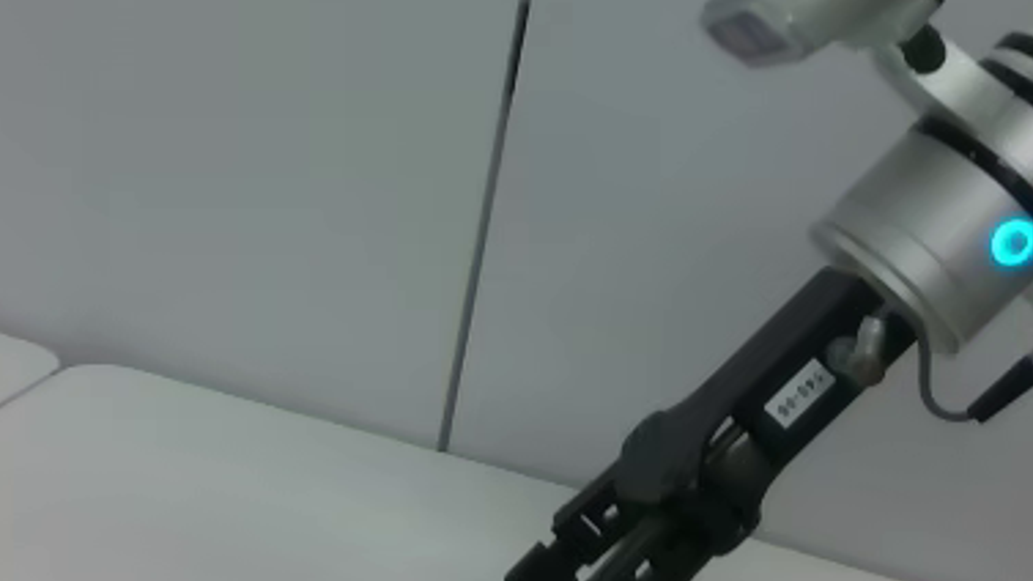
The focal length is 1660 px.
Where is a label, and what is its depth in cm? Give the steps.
Pixel: (806, 387)
Edges: (775, 418), (825, 367)
Size in the image = √((825 − 775)² + (418 − 367)²) = 71 px
Actual size ≈ 2.2 cm
Distance from the camera = focal length × actual size ÷ size in the image = 1660 × 2.2 ÷ 71 = 51.4 cm
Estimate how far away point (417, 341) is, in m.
0.82
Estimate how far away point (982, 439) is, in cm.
73.9
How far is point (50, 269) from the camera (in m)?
0.88
